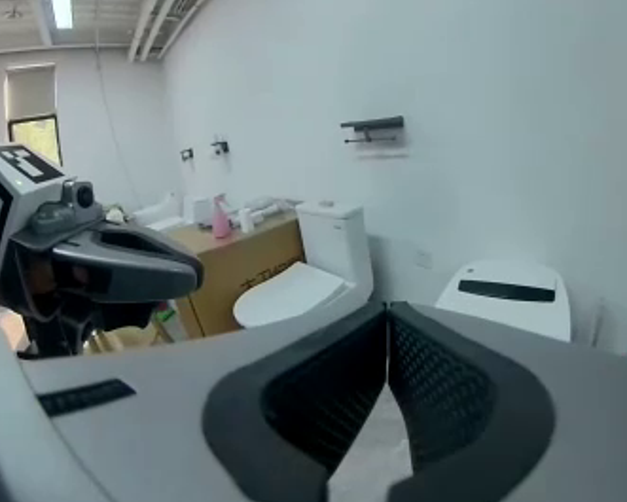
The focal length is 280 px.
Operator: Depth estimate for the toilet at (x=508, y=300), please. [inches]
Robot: Close to 29.8 in.
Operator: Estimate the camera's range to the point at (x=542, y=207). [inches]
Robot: Maybe 30.2 in.
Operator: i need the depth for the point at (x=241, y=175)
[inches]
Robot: Roughly 96.8 in.
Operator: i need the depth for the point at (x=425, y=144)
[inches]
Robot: Somewhere near 40.6 in.
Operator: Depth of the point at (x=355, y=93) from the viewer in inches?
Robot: 47.5 in or so.
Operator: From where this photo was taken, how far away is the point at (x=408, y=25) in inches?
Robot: I'd estimate 33.8 in.
